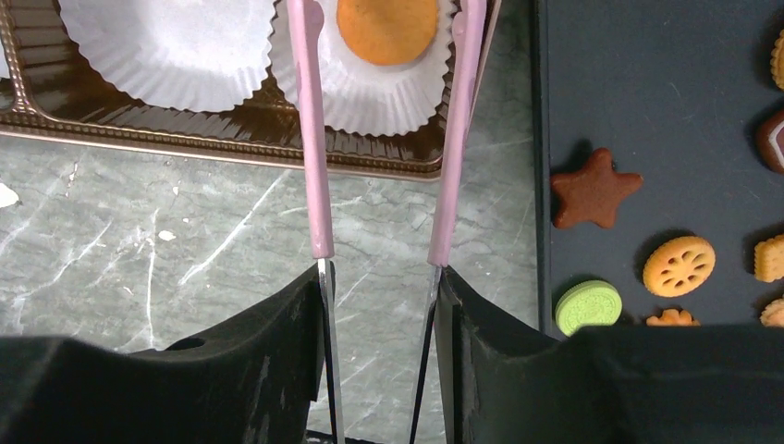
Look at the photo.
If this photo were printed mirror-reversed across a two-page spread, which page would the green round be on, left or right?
left
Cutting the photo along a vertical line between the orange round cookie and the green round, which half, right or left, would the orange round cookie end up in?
left
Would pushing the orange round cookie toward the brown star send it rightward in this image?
yes
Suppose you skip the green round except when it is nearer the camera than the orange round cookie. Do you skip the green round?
yes
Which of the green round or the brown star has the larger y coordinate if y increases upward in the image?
the brown star
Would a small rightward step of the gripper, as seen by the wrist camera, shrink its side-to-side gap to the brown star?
yes
